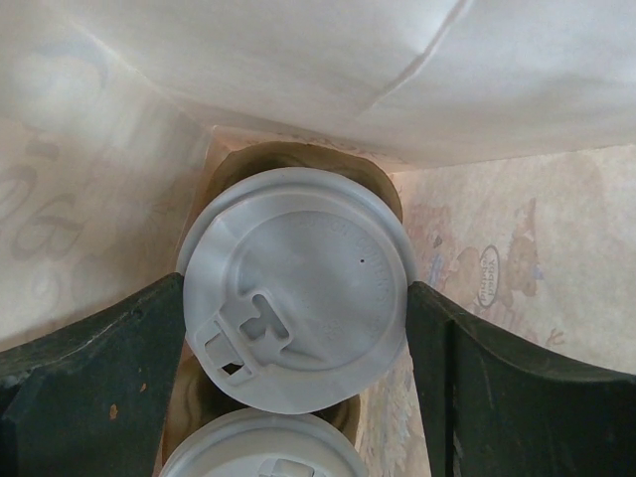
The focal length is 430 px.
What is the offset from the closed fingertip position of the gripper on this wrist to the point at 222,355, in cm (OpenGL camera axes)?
(-2.4, -2.2, 0.6)

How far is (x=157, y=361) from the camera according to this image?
0.120m

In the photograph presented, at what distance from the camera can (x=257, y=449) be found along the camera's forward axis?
14.4 centimetres

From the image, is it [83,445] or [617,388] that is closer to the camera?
[617,388]

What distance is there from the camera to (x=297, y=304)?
0.477 feet

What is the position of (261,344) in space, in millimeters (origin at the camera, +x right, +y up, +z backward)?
(-19, -36, -144)

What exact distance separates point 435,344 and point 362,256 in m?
0.043

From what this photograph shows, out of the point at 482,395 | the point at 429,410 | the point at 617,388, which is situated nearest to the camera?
the point at 617,388

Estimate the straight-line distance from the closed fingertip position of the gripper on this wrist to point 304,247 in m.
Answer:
0.015

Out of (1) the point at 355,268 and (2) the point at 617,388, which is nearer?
(2) the point at 617,388

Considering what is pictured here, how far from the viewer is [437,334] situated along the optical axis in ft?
0.354

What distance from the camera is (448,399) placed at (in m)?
0.099

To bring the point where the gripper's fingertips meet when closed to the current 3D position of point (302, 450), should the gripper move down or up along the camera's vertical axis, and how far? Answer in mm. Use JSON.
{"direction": "down", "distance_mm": 56}

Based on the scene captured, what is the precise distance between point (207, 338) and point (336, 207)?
6.1cm

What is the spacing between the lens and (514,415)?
0.067m

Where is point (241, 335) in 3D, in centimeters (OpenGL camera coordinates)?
(-2.6, -3.3, -14.3)

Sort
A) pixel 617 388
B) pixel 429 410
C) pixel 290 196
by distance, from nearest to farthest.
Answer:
pixel 617 388 < pixel 429 410 < pixel 290 196

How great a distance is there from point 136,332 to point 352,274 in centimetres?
7.0

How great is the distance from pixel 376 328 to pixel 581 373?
0.081m

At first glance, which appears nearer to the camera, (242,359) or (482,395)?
(482,395)

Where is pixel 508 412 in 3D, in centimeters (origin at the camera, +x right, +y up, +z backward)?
(3.1, -2.8, -6.9)

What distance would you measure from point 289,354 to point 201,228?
0.052m

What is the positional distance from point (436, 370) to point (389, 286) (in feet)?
0.131

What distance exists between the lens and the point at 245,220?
0.141m

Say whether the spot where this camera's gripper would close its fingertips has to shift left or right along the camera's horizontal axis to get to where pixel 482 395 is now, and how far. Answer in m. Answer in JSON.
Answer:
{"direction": "right", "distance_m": 0.039}

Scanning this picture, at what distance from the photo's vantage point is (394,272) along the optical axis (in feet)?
0.470

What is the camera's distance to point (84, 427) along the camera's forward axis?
0.272 feet
